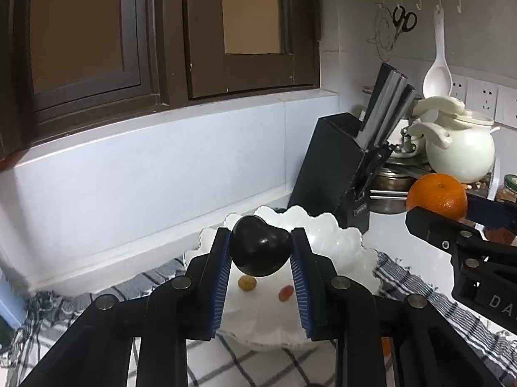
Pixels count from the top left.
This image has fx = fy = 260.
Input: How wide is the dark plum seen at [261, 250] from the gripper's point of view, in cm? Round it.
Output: 3 cm
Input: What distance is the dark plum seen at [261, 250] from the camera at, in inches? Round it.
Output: 4 in
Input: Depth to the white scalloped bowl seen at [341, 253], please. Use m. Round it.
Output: 0.40 m
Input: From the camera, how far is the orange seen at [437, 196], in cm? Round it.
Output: 13 cm
